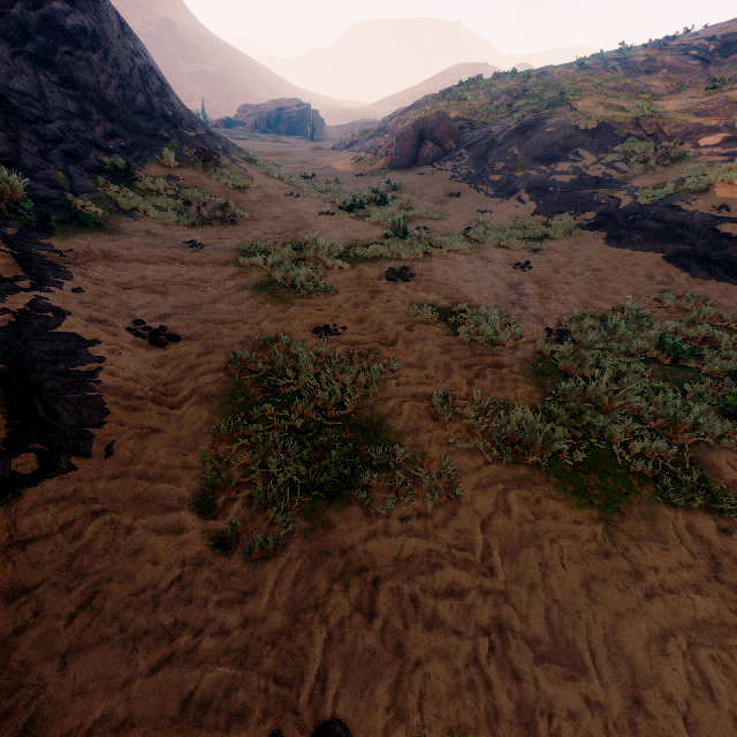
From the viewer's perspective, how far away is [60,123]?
30.7 feet

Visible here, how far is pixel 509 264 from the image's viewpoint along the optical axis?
353 inches

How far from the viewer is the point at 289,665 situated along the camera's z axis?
2051 millimetres

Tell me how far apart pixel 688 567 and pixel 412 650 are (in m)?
2.22

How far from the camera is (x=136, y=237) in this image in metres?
7.37

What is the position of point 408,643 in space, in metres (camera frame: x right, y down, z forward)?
(0.24, 1.63, 2.19)

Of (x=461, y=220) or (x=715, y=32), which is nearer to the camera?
(x=461, y=220)

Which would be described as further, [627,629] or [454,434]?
[454,434]

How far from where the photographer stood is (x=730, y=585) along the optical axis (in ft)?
8.67

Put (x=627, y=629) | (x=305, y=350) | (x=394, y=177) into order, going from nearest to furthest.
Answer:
(x=627, y=629), (x=305, y=350), (x=394, y=177)

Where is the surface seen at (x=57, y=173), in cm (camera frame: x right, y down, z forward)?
(-683, -428, 808)

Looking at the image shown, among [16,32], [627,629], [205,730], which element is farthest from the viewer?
[16,32]

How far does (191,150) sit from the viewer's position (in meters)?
12.1

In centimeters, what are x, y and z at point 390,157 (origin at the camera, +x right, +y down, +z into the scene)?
(131, -1234, 2152)

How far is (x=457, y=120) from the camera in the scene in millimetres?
22625

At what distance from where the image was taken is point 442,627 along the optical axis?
227 cm

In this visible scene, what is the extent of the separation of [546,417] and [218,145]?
1617 cm

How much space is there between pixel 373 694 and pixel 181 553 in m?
1.48

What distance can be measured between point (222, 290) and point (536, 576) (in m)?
5.88

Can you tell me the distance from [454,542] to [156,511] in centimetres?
222

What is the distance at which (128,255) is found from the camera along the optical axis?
6582 mm

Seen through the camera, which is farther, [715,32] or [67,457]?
[715,32]

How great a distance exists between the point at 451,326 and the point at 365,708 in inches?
188
